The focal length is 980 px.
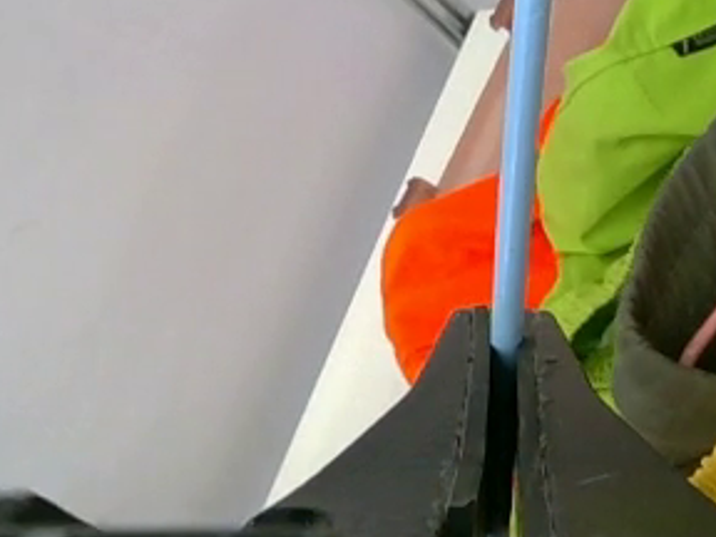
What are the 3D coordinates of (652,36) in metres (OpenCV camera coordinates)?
(0.165, -0.133, 0.525)

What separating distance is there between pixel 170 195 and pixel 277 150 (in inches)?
4.30

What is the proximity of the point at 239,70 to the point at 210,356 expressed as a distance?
251 millimetres

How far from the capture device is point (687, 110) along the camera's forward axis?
0.53 meters

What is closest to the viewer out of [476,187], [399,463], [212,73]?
[399,463]

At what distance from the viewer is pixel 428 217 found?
0.70 meters

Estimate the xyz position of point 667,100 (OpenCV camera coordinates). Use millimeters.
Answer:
(176, -99, 532)

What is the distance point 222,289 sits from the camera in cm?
88.1

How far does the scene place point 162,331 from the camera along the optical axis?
2.803ft

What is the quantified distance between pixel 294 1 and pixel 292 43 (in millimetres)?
37

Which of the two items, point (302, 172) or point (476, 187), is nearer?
point (476, 187)

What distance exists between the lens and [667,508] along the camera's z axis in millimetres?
74

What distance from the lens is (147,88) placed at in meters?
0.83

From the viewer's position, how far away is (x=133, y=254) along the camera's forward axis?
83.3 cm

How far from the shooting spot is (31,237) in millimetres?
788

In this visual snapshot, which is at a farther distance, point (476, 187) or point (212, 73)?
point (212, 73)

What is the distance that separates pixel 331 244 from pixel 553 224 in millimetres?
370
